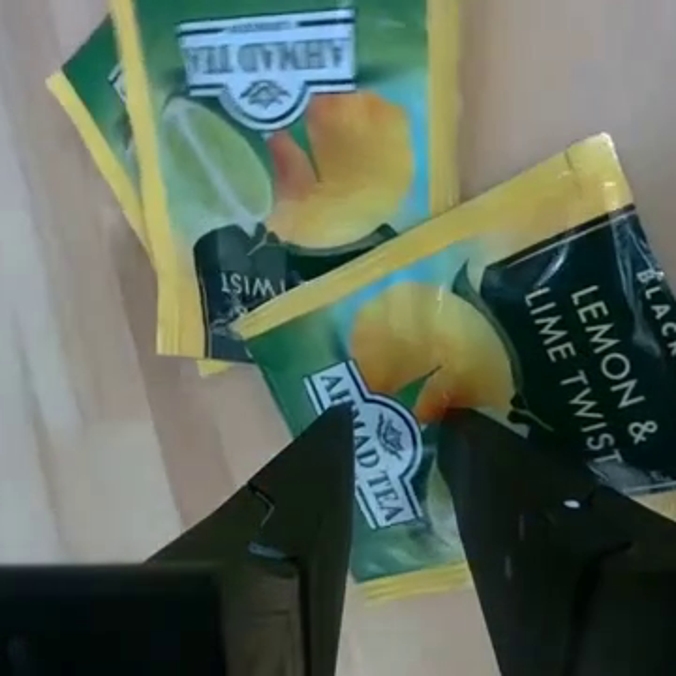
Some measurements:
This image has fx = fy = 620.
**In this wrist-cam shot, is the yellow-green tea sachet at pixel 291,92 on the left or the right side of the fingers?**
It's left for the yellow-green tea sachet at pixel 291,92.

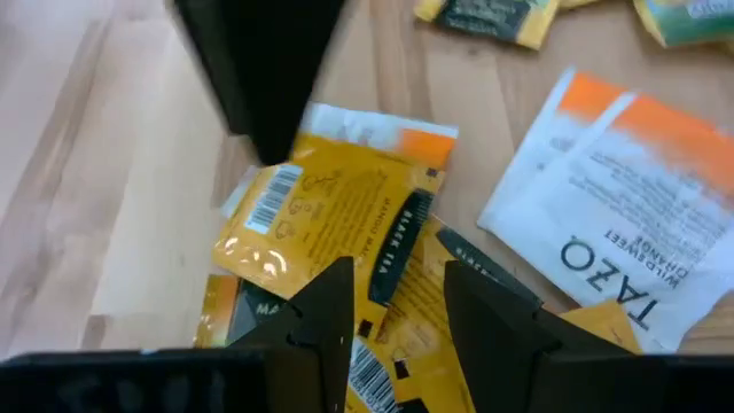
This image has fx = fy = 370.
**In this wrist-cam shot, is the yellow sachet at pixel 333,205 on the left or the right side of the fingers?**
It's left for the yellow sachet at pixel 333,205.

